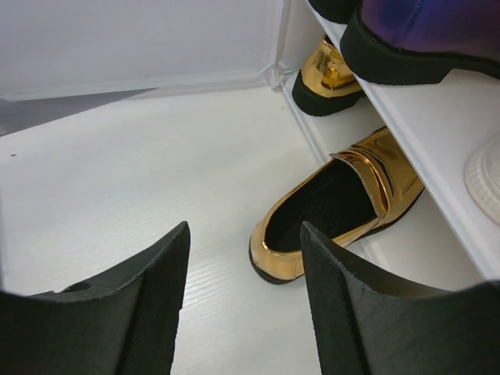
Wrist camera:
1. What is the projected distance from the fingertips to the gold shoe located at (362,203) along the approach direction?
11 cm more.
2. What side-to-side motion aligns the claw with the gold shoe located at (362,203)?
That's 12 cm to the right.
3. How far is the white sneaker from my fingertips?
Around 19 cm to the white sneaker.
